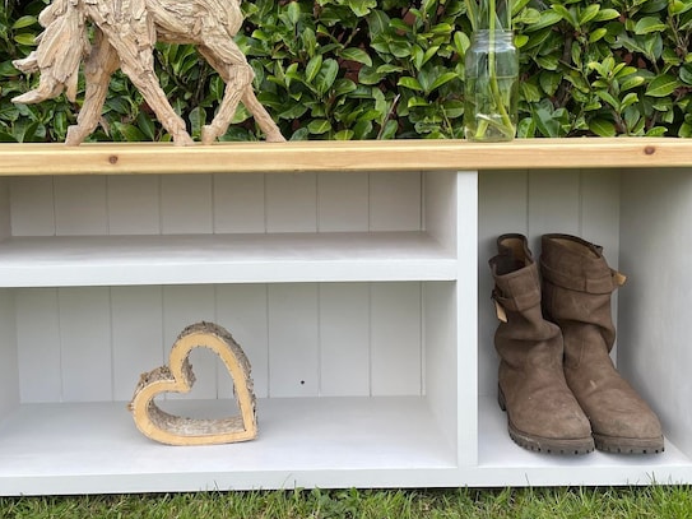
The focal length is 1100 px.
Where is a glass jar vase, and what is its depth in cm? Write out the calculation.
Pixel: (491, 87)
Edge pixels: (490, 140), (493, 29)
Size in the image = sqrt((493 - 490)^2 + (140 - 29)^2) = 111 px
Physical size ≈ 14.8 cm
Distance = focal length * physical size / size in the image = 1100 * 14.8 / 111 = 146.7 cm
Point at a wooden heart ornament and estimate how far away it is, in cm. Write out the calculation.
Pixel: (185, 383)
Edge pixels: (151, 438), (240, 348)
Size in the image = sqrt((240 - 151)^2 + (438 - 348)^2) = 127 px
Physical size ≈ 17.1 cm
Distance = focal length * physical size / size in the image = 1100 * 17.1 / 127 = 148.1 cm
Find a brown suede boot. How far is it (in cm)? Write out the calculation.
Pixel: (591, 344)
Edge pixels: (556, 235), (630, 452)
Size in the image = sqrt((630 - 556)^2 + (452 - 235)^2) = 229 px
Physical size ≈ 31.3 cm
Distance = focal length * physical size / size in the image = 1100 * 31.3 / 229 = 150.3 cm
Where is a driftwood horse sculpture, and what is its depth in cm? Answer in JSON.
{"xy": [159, 18], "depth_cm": 142.2}
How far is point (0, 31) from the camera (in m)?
1.630
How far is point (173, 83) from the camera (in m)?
1.653
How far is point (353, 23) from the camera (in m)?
1.655
